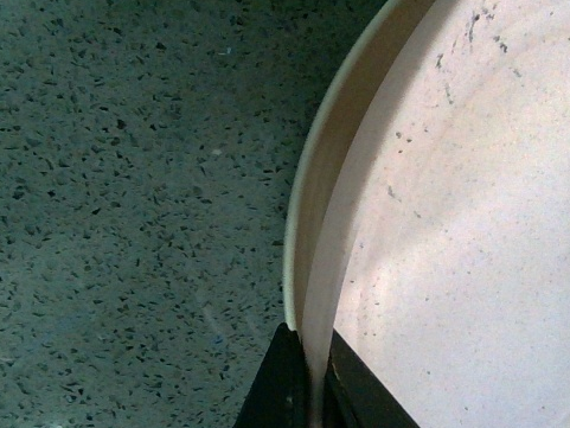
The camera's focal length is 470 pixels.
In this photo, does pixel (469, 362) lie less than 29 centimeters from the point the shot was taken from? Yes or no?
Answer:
yes
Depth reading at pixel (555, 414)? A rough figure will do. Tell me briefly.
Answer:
The estimated depth of pixel (555, 414) from the camera is 17 centimeters.
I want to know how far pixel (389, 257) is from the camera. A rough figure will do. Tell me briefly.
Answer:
The camera sees pixel (389, 257) at a depth of 12 centimeters.
